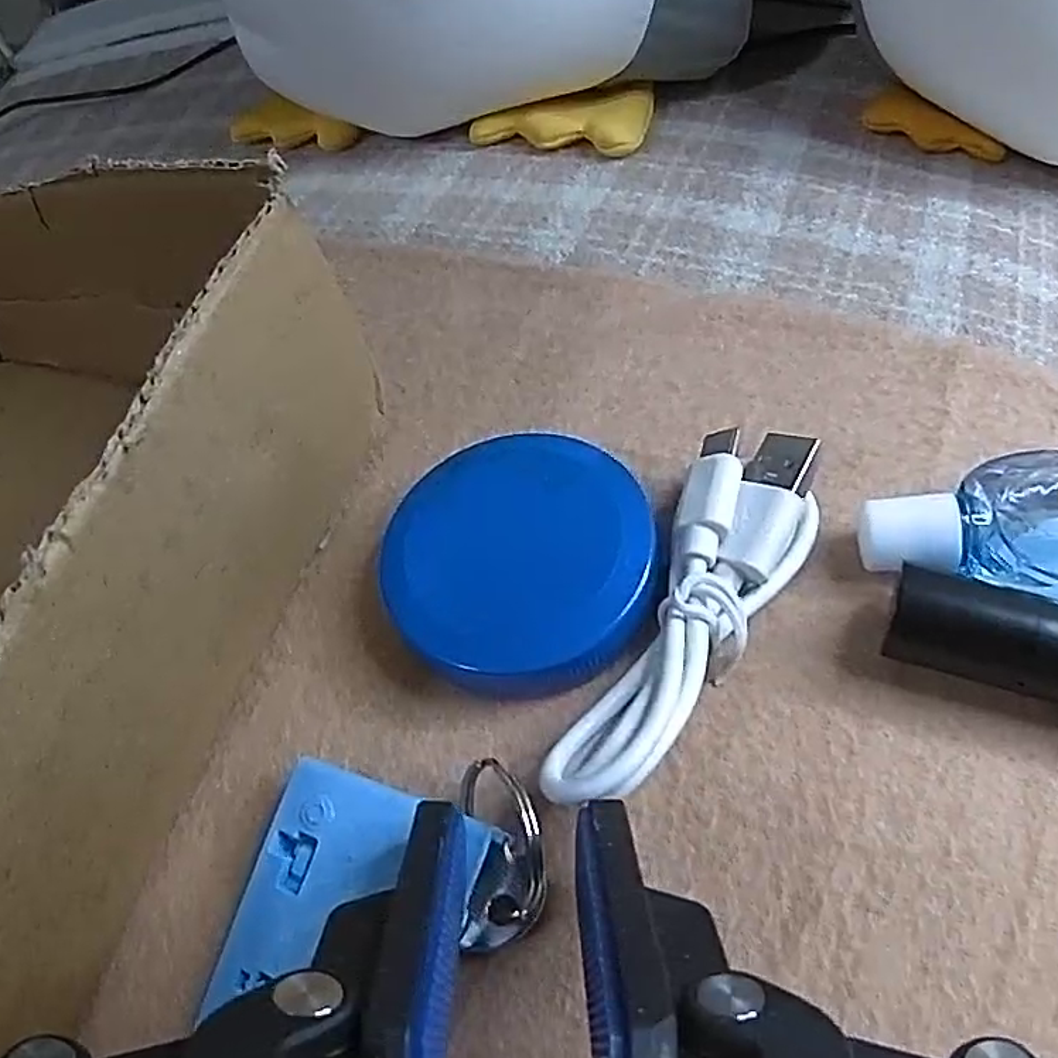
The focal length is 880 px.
Q1. Suppose a coordinate system puts the black cylinder at [973, 631] at a higher x than the blue disc. Toward which image side, right or left, does x increase?
A1. Right

Q2. Suppose the black cylinder at [973, 631] stays put and the blue disc is blown away from it. Would the blue disc drift to the right in the photo?
A2. No

